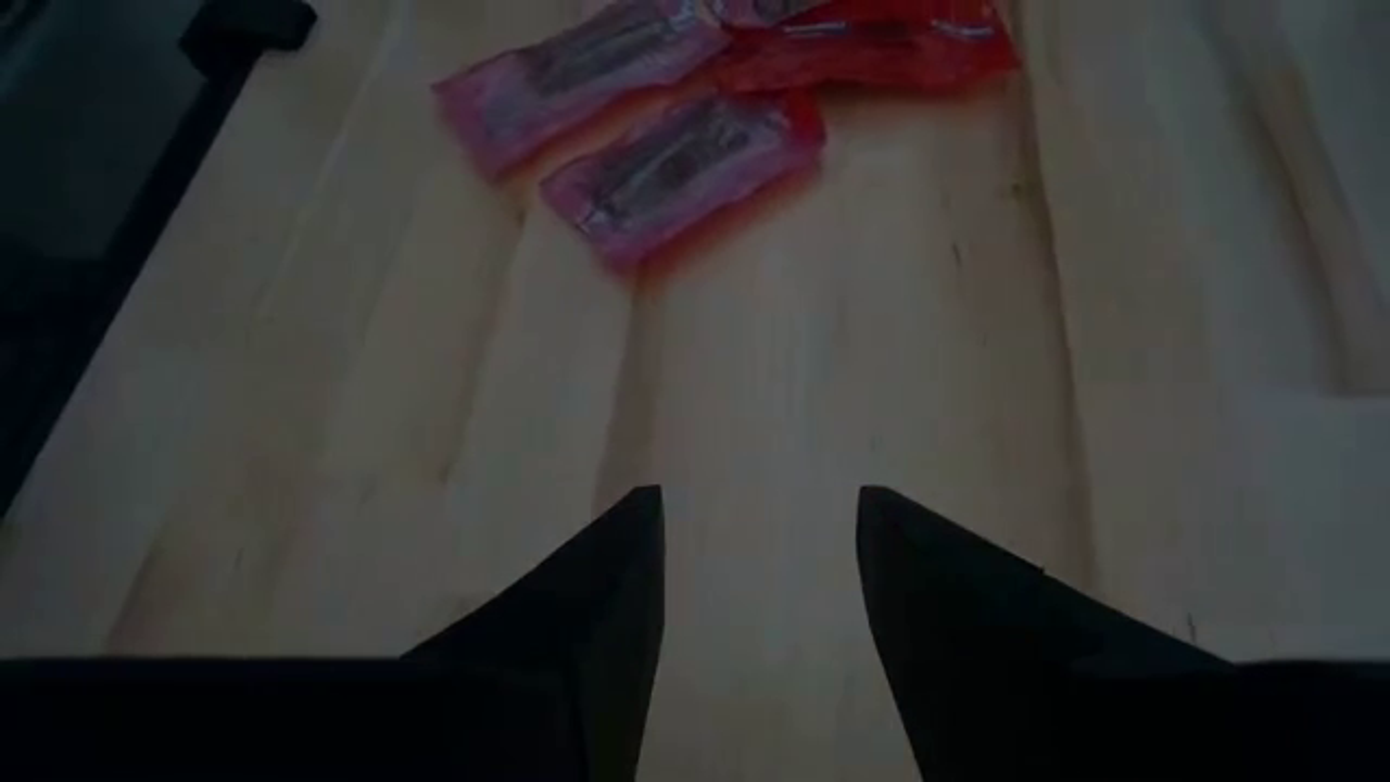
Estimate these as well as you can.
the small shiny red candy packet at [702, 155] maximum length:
3.9 in
